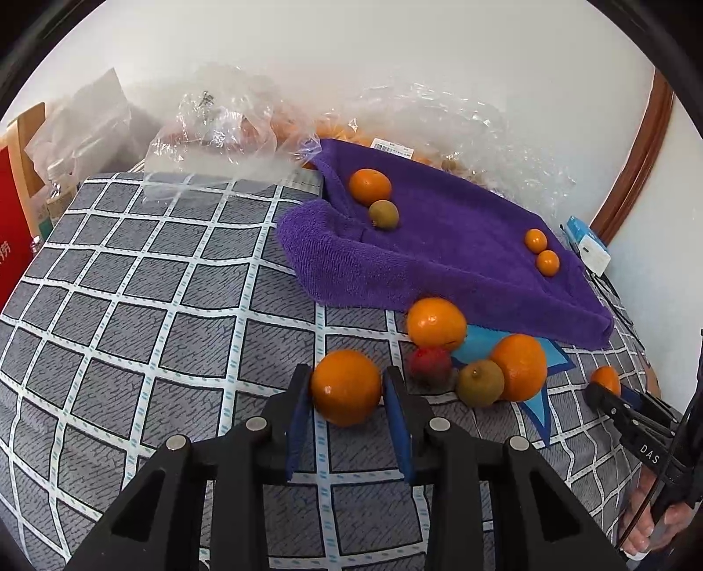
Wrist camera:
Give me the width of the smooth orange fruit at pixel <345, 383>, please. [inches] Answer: Something like 1.2 in.
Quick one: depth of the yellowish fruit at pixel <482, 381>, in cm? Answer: 12.2 cm or so.
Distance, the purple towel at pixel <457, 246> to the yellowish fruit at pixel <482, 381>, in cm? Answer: Approximately 15.0 cm.
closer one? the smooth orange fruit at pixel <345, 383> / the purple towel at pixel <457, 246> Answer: It looks like the smooth orange fruit is nearer.
